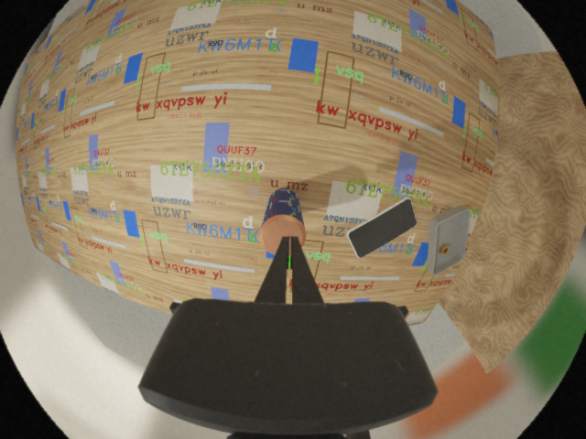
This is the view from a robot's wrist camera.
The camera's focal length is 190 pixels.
Which is nearer to us in this shot, the can at <282, 220> or the tray at <448, 236>? can
If I drew a straight line from the can at <282, 220> to the spot at pixel <298, 102>, how long would it be? Report lengths in centimeters. Roughly is fine. Leave out the unit. 20
checking depth order, the spot at pixel <406, 100> or the spot at pixel <445, 157> nearer the camera? spot at pixel <406, 100>
Say the depth of the spot at pixel <410, 277>. Report lengths in centimeters. Roughly is fine. Leave out the unit. 43
Estimate how far from the lens the spot at pixel <198, 87> is. Report lengths in centimeters. Roughly is fine. Leave out the unit. 25
